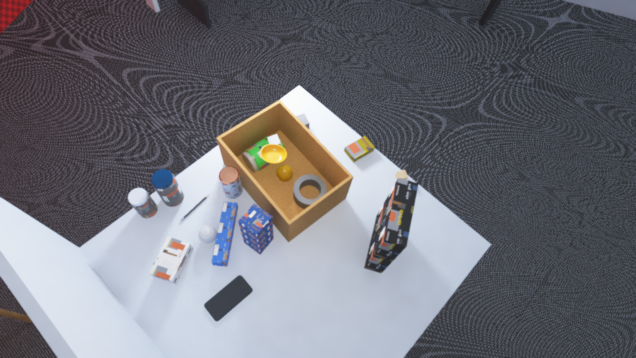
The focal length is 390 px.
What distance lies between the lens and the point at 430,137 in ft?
8.616

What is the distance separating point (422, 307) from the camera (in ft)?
4.054

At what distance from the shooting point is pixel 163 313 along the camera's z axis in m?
1.167

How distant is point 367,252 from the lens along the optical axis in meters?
1.304

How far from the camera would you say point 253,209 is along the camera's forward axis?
112.6 cm

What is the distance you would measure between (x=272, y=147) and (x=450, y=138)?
1689 millimetres

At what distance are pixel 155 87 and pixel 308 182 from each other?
1759 millimetres

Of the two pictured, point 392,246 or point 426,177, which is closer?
point 392,246

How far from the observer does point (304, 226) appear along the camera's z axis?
1278 millimetres

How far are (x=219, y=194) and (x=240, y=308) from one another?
393 millimetres

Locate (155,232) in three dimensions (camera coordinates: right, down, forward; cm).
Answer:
(-53.3, 17.6, 127.7)

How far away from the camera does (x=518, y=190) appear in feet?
8.176

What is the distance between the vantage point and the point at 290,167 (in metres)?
1.370

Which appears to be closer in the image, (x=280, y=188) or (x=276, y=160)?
(x=276, y=160)

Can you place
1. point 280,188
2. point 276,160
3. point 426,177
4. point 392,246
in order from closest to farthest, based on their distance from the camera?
1. point 392,246
2. point 276,160
3. point 280,188
4. point 426,177

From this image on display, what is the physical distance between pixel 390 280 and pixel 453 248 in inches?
10.14

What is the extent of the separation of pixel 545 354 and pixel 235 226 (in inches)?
71.59

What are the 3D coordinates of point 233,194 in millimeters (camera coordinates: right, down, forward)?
(-287, 54, 1321)

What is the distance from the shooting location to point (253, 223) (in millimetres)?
1107

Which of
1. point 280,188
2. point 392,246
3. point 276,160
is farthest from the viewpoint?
point 280,188

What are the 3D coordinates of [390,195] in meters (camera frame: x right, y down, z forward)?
(0.215, 0.049, 1.152)

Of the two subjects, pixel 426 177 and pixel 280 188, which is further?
pixel 426 177

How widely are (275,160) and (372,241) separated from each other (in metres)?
0.416
